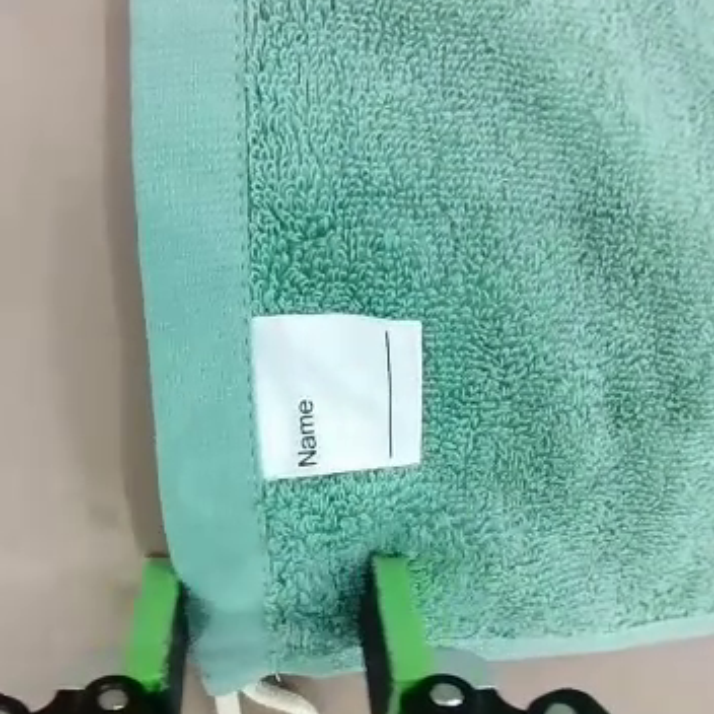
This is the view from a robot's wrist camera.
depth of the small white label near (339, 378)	0.137 meters
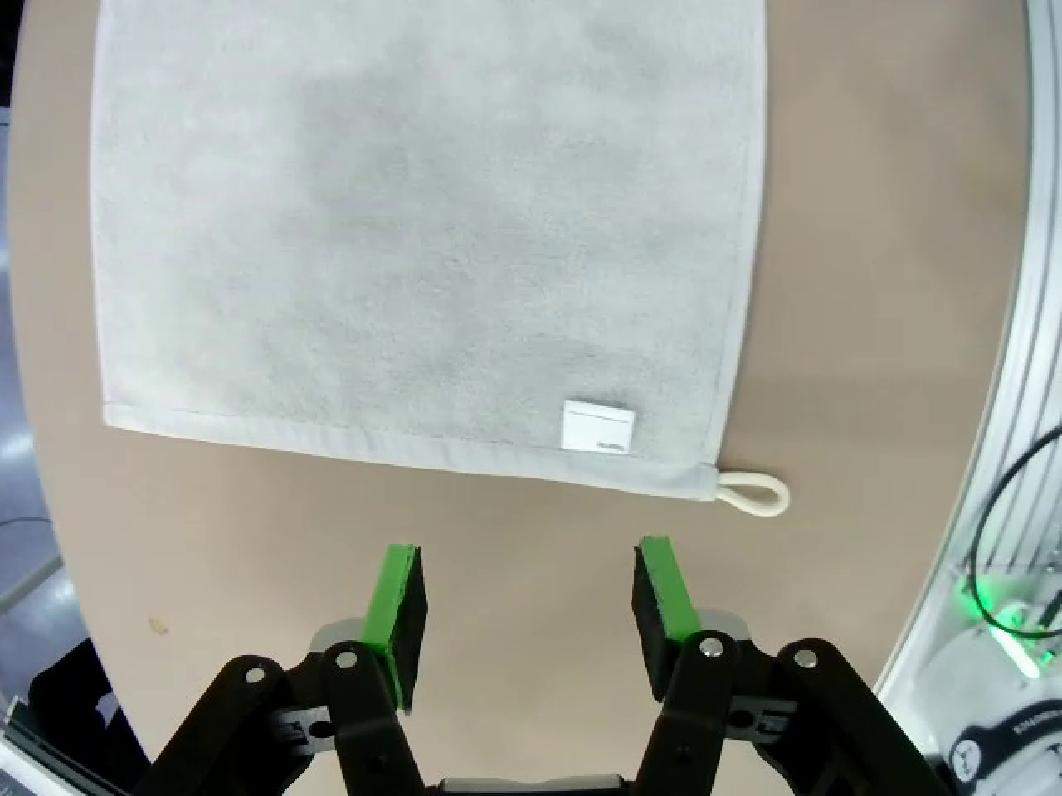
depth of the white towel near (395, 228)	0.256 meters
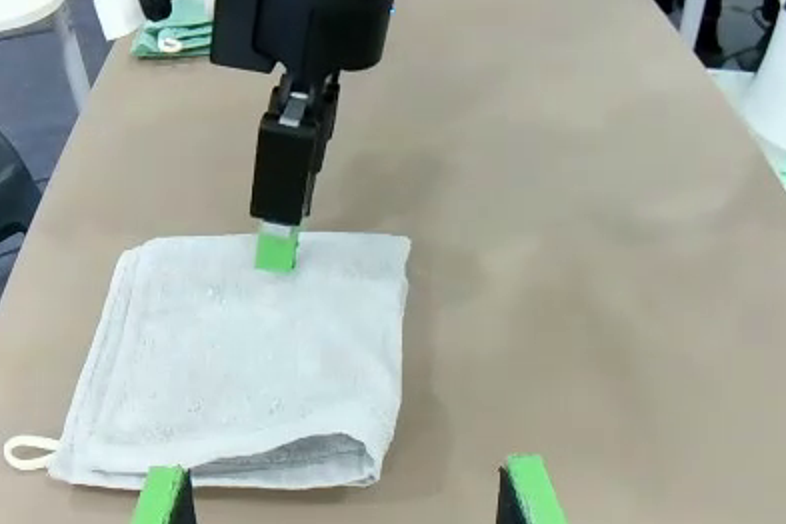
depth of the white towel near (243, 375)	0.417 meters
